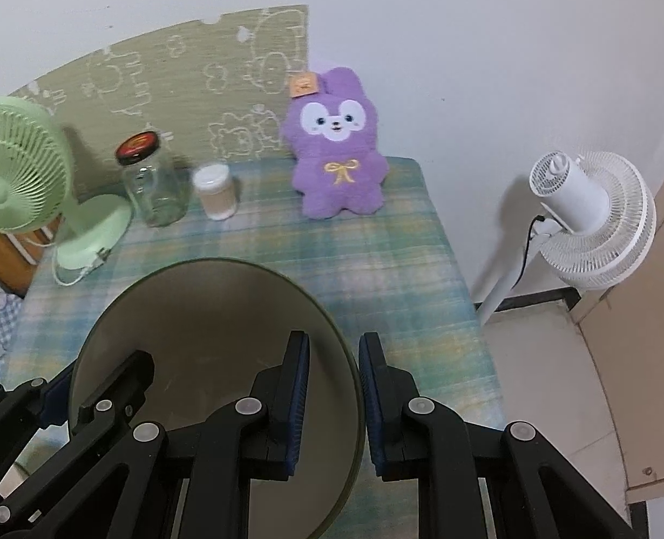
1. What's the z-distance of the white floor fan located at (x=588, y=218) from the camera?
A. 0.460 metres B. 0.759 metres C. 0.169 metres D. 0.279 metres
A
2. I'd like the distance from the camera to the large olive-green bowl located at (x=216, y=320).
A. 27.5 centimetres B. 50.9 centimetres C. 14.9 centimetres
C
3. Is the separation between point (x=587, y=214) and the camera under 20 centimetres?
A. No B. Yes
A
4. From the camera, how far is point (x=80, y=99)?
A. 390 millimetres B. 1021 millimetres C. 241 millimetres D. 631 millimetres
A
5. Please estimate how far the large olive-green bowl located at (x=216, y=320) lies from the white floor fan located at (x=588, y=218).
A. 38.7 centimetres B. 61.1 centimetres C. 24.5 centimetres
B
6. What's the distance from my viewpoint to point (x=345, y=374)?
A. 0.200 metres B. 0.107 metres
B
